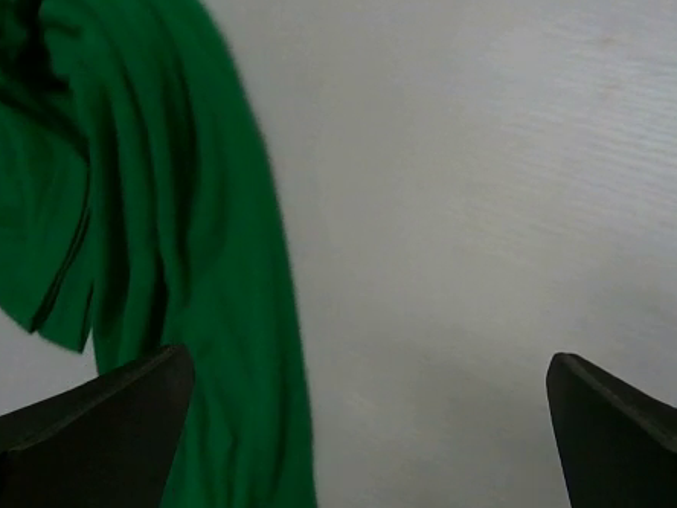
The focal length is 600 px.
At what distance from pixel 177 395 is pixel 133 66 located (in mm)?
234

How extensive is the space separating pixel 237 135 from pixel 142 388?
0.201m

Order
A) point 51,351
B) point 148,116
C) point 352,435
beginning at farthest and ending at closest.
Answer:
point 51,351 → point 148,116 → point 352,435

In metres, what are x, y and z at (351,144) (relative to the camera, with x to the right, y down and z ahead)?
(0.007, -0.051, 0.284)

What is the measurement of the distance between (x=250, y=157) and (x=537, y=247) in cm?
14.6

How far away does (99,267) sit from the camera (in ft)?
1.069

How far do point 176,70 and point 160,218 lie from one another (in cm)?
7.7

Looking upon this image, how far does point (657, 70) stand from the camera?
0.750ft

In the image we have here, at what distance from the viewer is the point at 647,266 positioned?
0.737ft

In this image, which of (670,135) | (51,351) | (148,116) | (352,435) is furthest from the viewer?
(51,351)

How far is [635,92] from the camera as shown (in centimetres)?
23.2

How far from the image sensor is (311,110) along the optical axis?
294mm

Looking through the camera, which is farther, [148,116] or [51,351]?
[51,351]

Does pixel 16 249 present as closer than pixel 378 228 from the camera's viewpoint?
No

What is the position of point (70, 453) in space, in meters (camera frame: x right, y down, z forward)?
(-0.043, 0.033, 0.098)

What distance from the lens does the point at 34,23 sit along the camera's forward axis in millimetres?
362

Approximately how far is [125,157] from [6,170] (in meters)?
0.103

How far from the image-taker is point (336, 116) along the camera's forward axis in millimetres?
288

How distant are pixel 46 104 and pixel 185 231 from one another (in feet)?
0.403

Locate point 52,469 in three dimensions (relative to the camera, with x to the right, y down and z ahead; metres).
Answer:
(-0.044, 0.033, 0.093)

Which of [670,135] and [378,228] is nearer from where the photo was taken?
[670,135]

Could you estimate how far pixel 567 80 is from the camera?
0.243 m

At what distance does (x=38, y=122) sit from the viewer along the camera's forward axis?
363 mm
